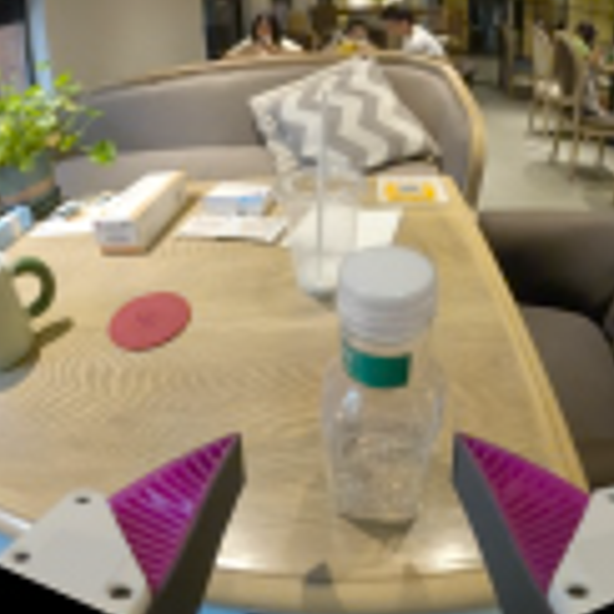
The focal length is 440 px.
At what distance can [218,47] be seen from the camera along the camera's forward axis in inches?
146.67

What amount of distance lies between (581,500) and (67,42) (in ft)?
8.18

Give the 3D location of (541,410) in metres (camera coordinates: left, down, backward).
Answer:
(-0.179, 0.083, -0.300)

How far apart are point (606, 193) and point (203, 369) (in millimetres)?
2868

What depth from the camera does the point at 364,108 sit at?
124.3 cm

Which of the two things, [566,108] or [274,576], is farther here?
[566,108]

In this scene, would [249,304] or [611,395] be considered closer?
[249,304]

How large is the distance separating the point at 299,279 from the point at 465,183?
2.618 ft

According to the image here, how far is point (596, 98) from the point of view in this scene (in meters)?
2.19

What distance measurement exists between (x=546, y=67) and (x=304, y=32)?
233.9 centimetres

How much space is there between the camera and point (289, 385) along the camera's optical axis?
1.157 ft

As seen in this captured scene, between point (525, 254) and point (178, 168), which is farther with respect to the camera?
point (178, 168)

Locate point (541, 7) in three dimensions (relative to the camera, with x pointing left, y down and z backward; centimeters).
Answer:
(-319.5, -416.8, -441.4)

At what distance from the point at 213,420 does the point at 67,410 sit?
141mm

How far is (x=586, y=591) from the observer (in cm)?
6.0

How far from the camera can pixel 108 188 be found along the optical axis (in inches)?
54.22

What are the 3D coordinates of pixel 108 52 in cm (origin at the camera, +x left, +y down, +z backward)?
(120.3, -143.7, -205.0)

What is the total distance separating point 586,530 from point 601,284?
0.79 metres

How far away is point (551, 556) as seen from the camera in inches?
2.98

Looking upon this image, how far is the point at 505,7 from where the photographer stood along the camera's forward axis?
457.1cm

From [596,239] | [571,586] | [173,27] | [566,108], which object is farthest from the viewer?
[173,27]

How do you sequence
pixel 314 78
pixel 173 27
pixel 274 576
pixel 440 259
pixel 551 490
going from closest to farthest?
pixel 551 490 → pixel 274 576 → pixel 440 259 → pixel 314 78 → pixel 173 27

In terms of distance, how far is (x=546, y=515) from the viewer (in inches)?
3.64
